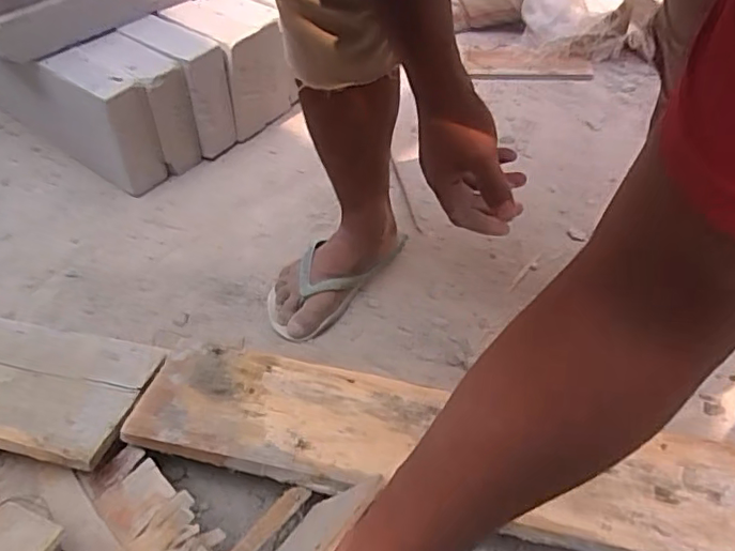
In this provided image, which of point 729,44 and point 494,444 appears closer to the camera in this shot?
point 729,44

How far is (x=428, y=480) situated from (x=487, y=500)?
0.124 feet

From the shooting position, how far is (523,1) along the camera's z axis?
51.71 inches

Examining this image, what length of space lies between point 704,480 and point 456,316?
1.132 feet

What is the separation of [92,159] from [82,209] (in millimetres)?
95

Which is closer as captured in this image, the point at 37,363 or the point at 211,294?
the point at 37,363

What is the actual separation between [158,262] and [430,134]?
54.4 centimetres

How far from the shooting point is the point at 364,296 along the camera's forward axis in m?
0.902

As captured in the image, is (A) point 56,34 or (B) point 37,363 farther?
(A) point 56,34

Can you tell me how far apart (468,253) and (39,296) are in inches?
25.89

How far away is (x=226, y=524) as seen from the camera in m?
0.654

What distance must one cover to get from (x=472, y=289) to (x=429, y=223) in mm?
143

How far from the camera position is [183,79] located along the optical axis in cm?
95.5

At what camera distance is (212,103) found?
1.027 metres

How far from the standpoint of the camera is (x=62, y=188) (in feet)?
3.353

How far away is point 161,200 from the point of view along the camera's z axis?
1.007 meters

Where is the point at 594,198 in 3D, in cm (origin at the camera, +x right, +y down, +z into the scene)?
(37.4, -12.9, 105.5)

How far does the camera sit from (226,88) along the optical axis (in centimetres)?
102.5

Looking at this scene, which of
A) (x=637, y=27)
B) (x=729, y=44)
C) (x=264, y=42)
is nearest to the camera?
(x=729, y=44)

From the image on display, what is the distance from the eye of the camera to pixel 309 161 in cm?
109.8

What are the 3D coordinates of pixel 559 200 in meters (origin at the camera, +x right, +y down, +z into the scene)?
(0.316, -0.125, 1.048)

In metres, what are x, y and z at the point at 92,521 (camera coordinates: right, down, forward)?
(-0.281, 0.252, 0.585)

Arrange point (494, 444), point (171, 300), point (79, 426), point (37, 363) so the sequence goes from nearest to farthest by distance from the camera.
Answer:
1. point (494, 444)
2. point (79, 426)
3. point (37, 363)
4. point (171, 300)
